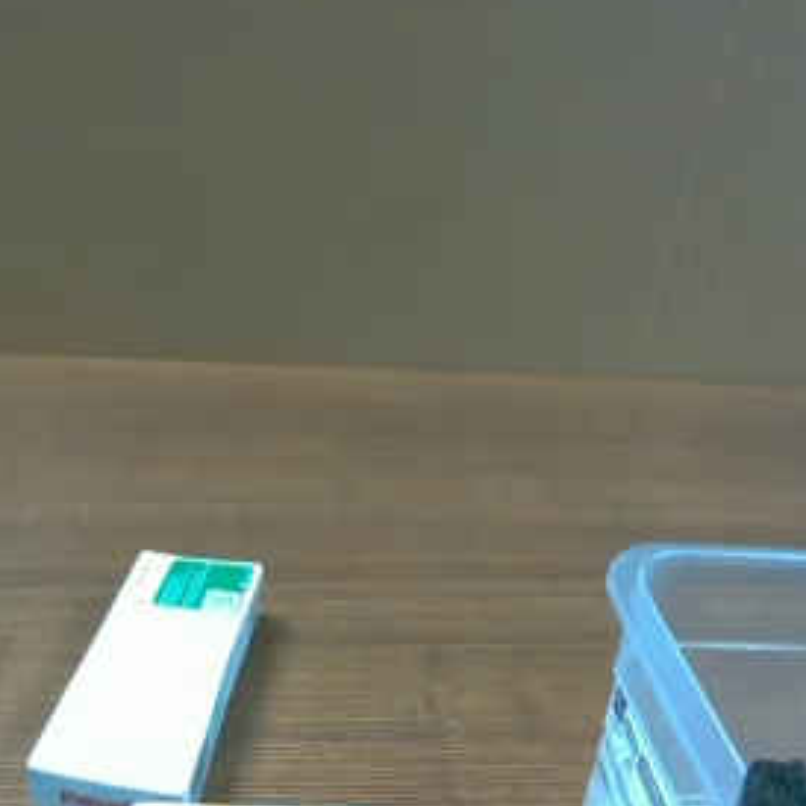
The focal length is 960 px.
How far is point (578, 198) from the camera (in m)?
0.572
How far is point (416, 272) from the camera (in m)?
0.594
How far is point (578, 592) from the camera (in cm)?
42.5
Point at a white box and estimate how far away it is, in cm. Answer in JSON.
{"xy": [130, 736], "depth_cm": 30.0}
